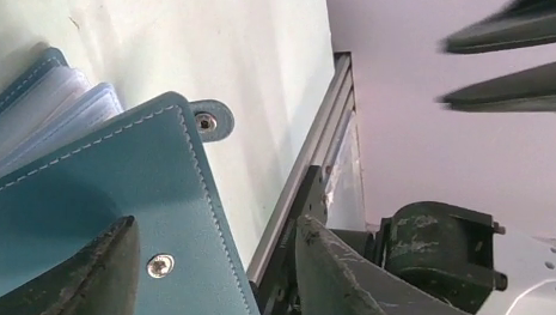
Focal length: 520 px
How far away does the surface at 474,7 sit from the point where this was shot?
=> 58.5 cm
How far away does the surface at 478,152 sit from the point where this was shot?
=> 68.9 cm
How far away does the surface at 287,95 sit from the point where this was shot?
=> 43.8 cm
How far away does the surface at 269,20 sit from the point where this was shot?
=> 39.1 cm
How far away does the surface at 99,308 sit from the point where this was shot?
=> 9.4 cm
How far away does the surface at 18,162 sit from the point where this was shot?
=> 13.8 cm
